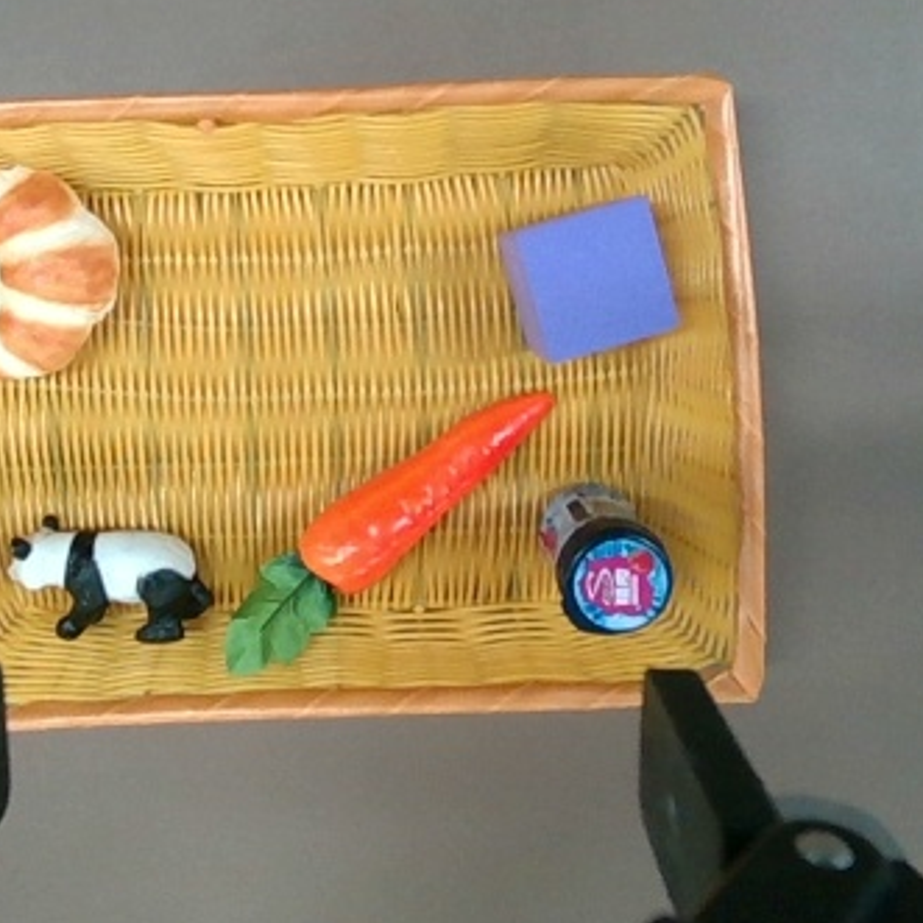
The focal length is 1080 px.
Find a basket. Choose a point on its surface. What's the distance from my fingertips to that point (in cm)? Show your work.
Where the fingertips would meet: pixel (323, 732), depth ≈ 16.4 cm
Basket: pixel (310, 324), depth ≈ 53.7 cm
Ahead = object depth − fingertip depth = 53.7 − 16.4 = 37.3 cm
Right of the fingertips ≈ -2.9 cm
Down from the fingertips ≈ -6.2 cm
Straight-line distance = √(ahead² + right² + down²) = √(37.3² + (-2.9)² + (-6.2)²) = 37.9 cm
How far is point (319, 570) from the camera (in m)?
0.51
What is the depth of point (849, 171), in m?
0.54
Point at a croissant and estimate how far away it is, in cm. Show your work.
Location: (51, 255)
Edges: (26, 168), (35, 374)
Size in the image = √((35 − 26)² + (374 − 168)²) = 206 px
Real size ≈ 9.4 cm
Depth = focal length × real size / size in the image = 1080 × 9.4 / 206 = 49.3 cm
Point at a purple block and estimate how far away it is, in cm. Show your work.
Location: (589, 277)
Edges: (517, 301), (665, 261)
Size in the image = √((665 − 517)² + (301 − 261)²) = 153 px
Real size ≈ 6.7 cm
Depth = focal length × real size / size in the image = 1080 × 6.7 / 153 = 47.3 cm
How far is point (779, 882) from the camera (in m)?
0.10
